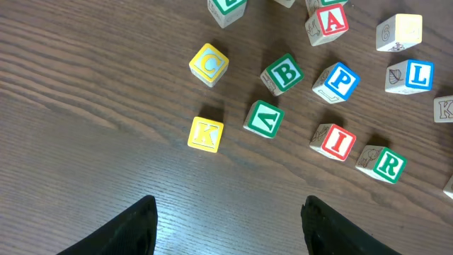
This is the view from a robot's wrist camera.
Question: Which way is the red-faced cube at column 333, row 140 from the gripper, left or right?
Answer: Right.

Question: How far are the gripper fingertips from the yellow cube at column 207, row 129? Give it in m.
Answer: ~0.136 m.

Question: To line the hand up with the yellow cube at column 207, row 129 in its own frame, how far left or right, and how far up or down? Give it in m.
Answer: 0.020 m left; 0.029 m down.

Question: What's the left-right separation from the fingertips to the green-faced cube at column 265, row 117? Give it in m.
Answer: 0.037 m right.

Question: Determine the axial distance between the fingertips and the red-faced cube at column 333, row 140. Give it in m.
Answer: ~0.135 m.

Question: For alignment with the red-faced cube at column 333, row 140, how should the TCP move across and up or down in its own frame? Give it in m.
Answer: 0.108 m right; 0.043 m down.

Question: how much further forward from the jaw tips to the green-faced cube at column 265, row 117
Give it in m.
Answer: ~0.141 m.

